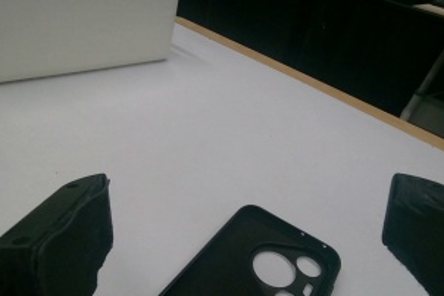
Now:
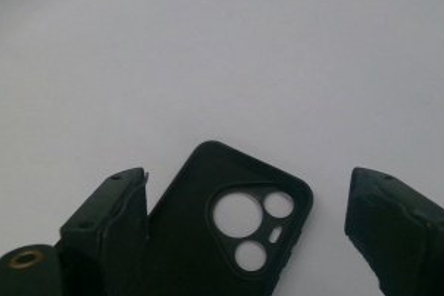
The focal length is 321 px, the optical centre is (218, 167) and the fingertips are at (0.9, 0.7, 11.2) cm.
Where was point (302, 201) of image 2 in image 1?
[330, 265]
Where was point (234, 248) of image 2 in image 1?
[272, 295]
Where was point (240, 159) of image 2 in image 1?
[276, 224]
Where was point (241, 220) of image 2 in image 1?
[277, 273]
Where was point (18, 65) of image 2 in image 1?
[85, 124]
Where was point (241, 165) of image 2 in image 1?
[277, 230]
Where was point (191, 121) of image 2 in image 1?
[232, 195]
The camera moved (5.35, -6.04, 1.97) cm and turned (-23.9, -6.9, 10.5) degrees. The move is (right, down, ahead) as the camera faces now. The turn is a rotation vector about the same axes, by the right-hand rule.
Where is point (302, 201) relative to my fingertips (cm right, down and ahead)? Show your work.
Match in image 1: (330, 265)
Lens distortion: small
Corrected for the turn = (330, 265) rotated by (23.9, 6.9, -10.5) degrees = (377, 104)
Parallax in y = 104 - 201 = -97 px
Pixels from centre = 104 - 167 = -63 px
Depth = (focal length × move down - pixels from centre × move ahead) / parallax = (321 × (-6.04) - (-63) × 1.97) / (-97) = (-1938.84 - (-124.11)) / (-97) = -1814.73 / (-97) = 18.7 cm
Right of the camera = (x - centre x) × depth / focal length = (302 - 218) × 18.7 / 321 = 4.9 cm
Down from the camera = (y - centre y) × depth / focal length = (201 - 167) × 18.7 / 321 = 2.0 cm
From the fingertips = (right, down, depth) - fingertips = (4.9, 2.0, 18.7) - (0.9, 0.7, 11.2) = (4.0, 1.3, 7.5) cm
Between the fingers? no
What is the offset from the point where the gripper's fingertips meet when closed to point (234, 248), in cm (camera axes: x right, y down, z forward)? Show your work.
Match in image 1: (272, 295)
Lens distortion: small
Corrected for the turn = (272, 295) rotated by (23.9, 6.9, -10.5) degrees = (318, 142)
Parallax in y = 142 - 248 = -106 px
Pixels from centre = 142 - 167 = -25 px
Depth = (focal length × move down - pixels from centre × move ahead) / parallax = (321 × (-6.04) - (-25) × 1.97) / (-106) = (-1938.84 - (-49.25)) / (-106) = -1889.59 / (-106) = 17.8 cm
Right of the camera = (x - centre x) × depth / focal length = (234 - 218) × 17.8 / 321 = 0.9 cm
Down from the camera = (y - centre y) × depth / focal length = (248 - 167) × 17.8 / 321 = 4.5 cm
From the fingertips = (right, down, depth) - fingertips = (0.9, 4.5, 17.8) - (0.9, 0.7, 11.2) = (0.0, 3.8, 6.6) cm
Between the fingers? no
